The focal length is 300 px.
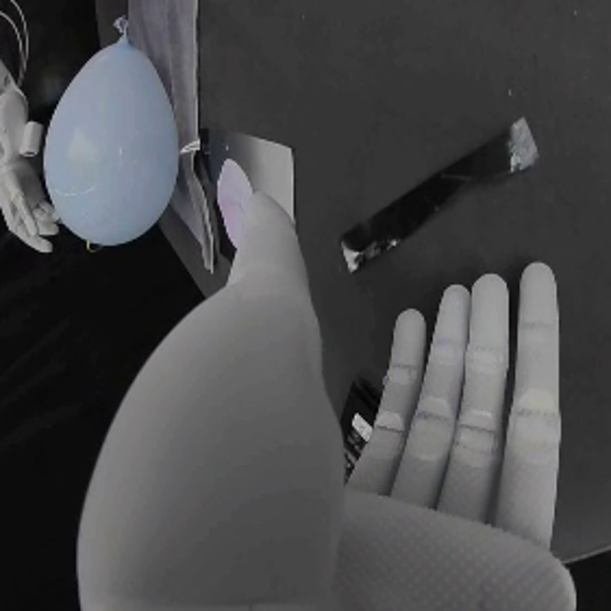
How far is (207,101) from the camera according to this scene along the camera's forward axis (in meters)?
0.29

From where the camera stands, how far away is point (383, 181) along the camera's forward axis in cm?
16.9

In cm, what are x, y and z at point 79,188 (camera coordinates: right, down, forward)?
(-25.5, -11.4, 27.3)

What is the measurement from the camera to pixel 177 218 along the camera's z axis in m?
0.53

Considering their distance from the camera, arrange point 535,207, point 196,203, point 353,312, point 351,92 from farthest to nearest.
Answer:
point 196,203 → point 353,312 → point 351,92 → point 535,207

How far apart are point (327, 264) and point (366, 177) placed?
0.244ft

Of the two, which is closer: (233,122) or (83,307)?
(233,122)

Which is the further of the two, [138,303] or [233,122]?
[138,303]

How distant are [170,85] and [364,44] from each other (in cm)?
28.8

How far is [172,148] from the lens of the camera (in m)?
0.34

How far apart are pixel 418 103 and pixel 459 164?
0.03m

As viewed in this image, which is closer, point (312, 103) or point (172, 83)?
point (312, 103)

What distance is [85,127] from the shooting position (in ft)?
0.83

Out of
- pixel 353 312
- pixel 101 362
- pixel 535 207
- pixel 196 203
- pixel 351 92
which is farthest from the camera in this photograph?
pixel 101 362

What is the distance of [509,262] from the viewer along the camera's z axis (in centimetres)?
12.6

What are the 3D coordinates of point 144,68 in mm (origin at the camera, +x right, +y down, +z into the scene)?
(-188, -227, 283)

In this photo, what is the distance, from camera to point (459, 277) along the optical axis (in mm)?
151

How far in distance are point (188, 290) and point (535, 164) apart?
1082mm

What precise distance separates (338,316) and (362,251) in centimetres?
6.4

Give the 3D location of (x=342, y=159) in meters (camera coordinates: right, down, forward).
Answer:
(0.024, -0.077, 0.186)

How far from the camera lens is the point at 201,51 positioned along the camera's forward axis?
261mm

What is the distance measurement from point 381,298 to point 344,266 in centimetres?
3.6

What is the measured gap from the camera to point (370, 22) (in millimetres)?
134
